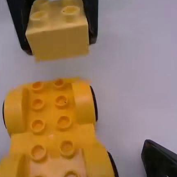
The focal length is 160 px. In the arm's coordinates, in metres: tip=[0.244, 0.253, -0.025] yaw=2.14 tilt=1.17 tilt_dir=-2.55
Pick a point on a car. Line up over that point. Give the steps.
Car: at (52, 134)
Where the gripper would land: (67, 150)
Offset right in the image ~ -0.010 m
Offset up in the image ~ 0.007 m
Image right, in the arm's axes = (cos(yaw), sin(yaw)) = (cos(2.14), sin(2.14)) = (-0.539, 0.842)
Image up, in the arm's axes = (-sin(yaw), cos(yaw)) = (-0.842, -0.539)
Move = offset right * image right + offset up * image up = -0.010 * (-0.539, 0.842) + 0.007 * (-0.842, -0.539) = (-0.001, -0.012) m
New position = tip + move = (0.244, 0.253) + (-0.001, -0.012) = (0.243, 0.241) m
Distance to move = sqrt((-0.001)**2 + (-0.012)**2) = 0.012 m
Lined up before moving (within 0.02 m)? 0.012 < 0.02, so yes
